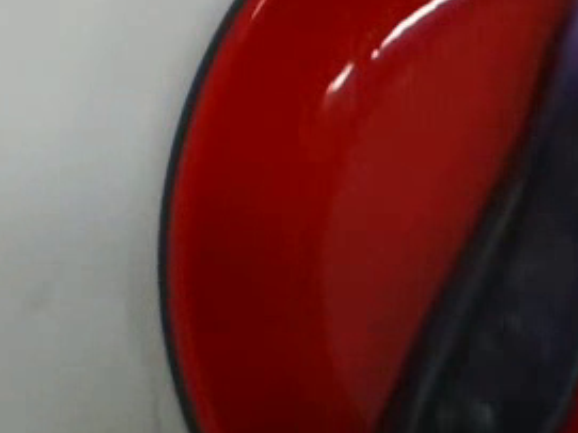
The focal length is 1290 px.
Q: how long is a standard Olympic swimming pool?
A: 50 metres
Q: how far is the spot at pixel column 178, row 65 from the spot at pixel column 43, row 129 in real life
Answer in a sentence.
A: The real-world distance between the spot at pixel column 43, row 129 and the spot at pixel column 178, row 65 is approximately 41 mm.
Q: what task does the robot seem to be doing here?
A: Possibly handling or reaching for a dish.
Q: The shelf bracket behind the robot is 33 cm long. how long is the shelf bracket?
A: 33 cm
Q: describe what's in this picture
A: A close-up of a glossy red plate with a dark rim on a pale surface, with a dark, blurry object covering the right side.
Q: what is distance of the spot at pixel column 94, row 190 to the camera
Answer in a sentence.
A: The camera is separated from the spot at pixel column 94, row 190 by 367 mm.
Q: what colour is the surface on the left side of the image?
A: It's a light grey or off-white.
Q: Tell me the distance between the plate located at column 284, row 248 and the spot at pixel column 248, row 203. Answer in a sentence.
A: The direct distance between the plate located at column 284, row 248 and the spot at pixel column 248, row 203 works out to 15 mm.
